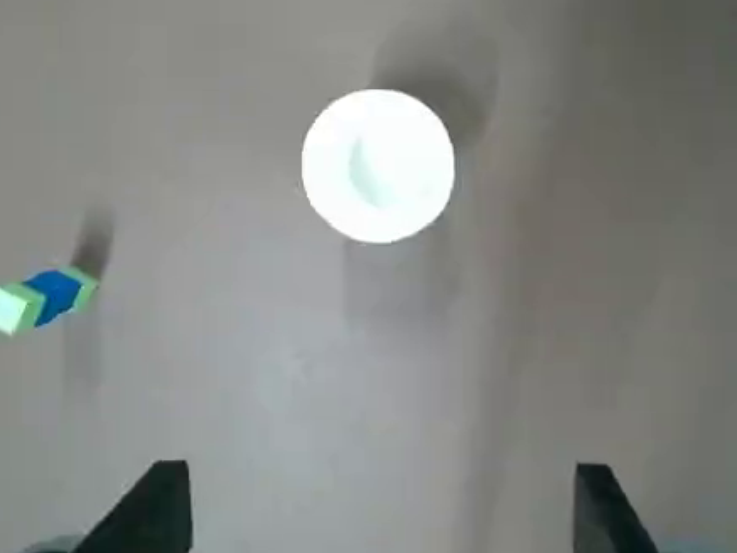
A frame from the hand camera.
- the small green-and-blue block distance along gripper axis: 20.8 centimetres.
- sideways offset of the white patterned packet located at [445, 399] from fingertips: No white patterned packet visible.
